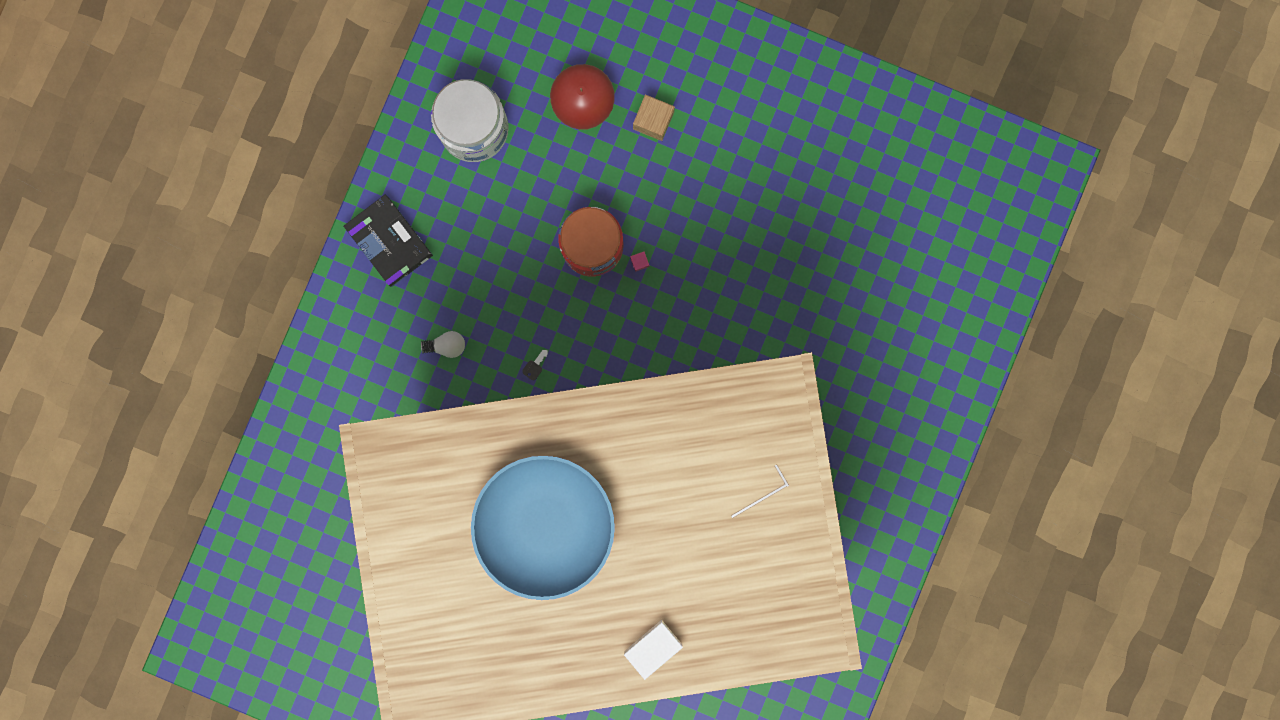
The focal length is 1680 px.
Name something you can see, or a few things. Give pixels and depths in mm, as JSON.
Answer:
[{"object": "jar", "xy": [470, 120], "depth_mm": 2005}, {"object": "bulb", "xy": [445, 345], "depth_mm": 2065}]

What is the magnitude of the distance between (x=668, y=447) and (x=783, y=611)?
0.593 ft

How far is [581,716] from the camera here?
6.806 ft

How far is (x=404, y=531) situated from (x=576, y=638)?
18.3cm

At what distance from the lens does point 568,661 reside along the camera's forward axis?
1516 millimetres

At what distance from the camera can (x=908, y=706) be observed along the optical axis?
2881 millimetres

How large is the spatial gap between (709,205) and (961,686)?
1.177 meters

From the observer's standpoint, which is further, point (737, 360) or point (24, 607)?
point (24, 607)

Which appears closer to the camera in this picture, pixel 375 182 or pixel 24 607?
pixel 375 182

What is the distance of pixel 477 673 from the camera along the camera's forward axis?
4.973 ft

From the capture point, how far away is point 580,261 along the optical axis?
2.008m

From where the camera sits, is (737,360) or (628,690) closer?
(628,690)

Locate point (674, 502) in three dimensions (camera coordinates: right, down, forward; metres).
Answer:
(0.031, 0.129, 1.524)

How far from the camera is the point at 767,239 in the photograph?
210.4 centimetres

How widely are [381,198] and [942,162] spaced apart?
2.300ft

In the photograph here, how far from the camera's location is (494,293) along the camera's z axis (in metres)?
2.100

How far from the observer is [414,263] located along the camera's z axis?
2.075 meters

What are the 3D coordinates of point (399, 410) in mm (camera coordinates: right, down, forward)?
(-299, 63, 2093)
